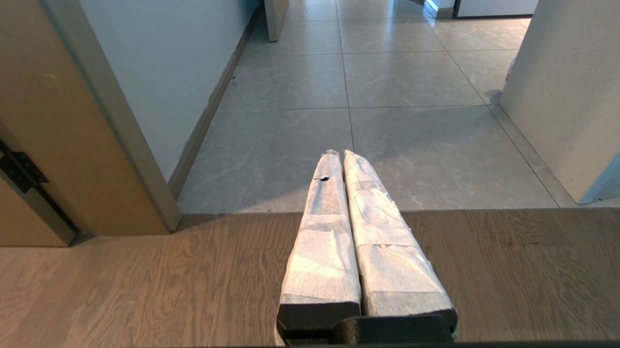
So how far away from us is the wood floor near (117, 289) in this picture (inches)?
32.9 inches
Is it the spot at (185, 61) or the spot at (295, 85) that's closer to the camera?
the spot at (185, 61)
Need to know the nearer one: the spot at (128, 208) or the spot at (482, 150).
the spot at (128, 208)
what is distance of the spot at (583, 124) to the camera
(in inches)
37.5 inches
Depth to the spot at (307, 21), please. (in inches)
93.7 inches
